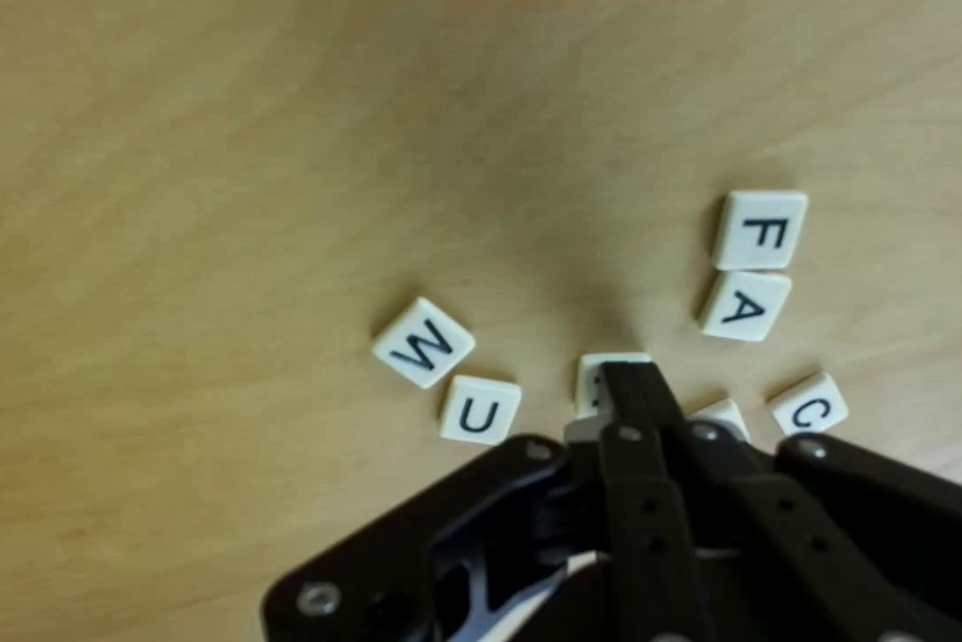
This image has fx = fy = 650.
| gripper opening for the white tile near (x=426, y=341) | 1.9 centimetres. |
